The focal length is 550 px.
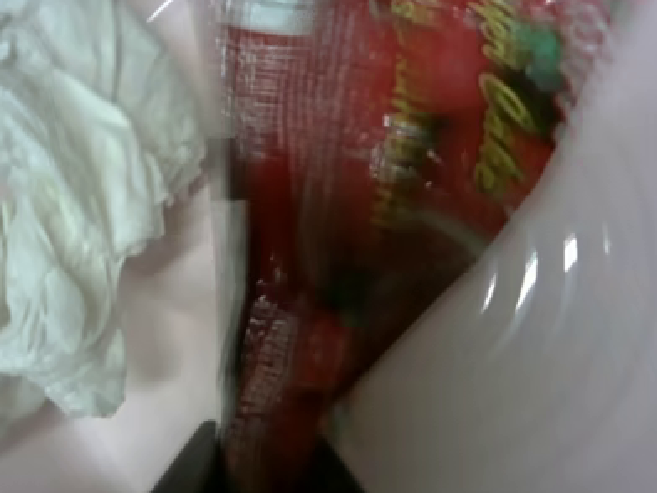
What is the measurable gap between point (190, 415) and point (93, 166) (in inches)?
2.26

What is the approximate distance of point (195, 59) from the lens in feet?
0.411

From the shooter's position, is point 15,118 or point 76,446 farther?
point 76,446

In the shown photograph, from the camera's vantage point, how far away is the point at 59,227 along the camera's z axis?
9.4 cm

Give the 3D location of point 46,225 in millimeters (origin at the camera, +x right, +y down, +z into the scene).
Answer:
(-52, -4, 94)

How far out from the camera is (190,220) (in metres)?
0.123

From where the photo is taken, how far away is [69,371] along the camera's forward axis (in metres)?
0.095

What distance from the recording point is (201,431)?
0.282ft

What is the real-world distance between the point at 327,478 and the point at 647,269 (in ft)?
0.244

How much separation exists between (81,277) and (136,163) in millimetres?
24

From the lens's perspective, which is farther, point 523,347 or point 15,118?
point 523,347

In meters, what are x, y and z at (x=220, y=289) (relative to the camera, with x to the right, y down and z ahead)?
(-0.025, 0.010, 0.121)

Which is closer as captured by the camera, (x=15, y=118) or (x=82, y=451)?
(x=15, y=118)

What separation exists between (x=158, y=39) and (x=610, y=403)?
4.48 inches

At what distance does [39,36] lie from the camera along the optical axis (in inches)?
3.86

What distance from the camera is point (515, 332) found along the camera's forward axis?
11.3cm

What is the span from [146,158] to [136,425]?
5.9 cm

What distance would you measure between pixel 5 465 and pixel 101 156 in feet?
0.226

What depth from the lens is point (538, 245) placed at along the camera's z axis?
11.5 cm

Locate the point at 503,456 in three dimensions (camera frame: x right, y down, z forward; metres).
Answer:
(0.034, 0.041, 0.110)

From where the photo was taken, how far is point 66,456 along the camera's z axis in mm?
112
